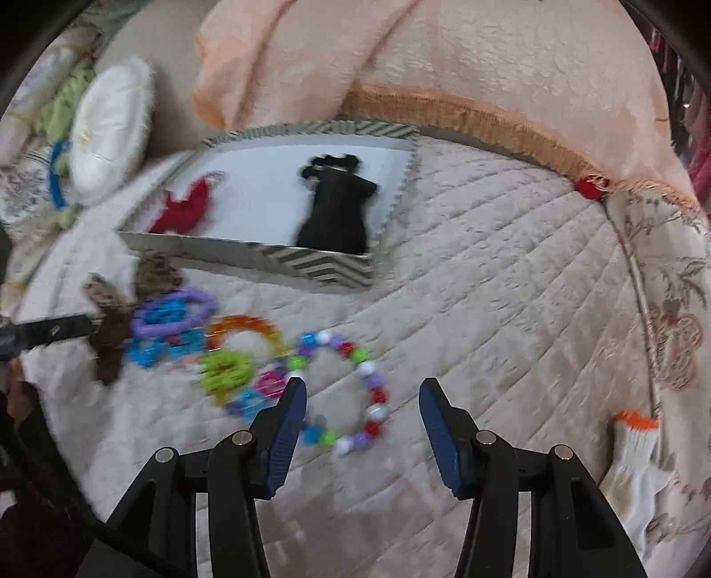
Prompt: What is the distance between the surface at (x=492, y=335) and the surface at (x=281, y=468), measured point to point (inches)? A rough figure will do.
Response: 6 in

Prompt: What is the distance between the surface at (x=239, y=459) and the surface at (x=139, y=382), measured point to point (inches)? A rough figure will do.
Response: 7 in

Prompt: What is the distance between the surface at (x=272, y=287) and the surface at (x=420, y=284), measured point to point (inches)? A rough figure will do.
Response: 4 in

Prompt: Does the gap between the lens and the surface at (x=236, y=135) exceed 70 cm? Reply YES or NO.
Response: NO

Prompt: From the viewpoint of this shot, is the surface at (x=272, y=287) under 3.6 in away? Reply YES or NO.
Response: NO

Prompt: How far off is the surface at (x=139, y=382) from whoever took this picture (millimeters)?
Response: 165 mm

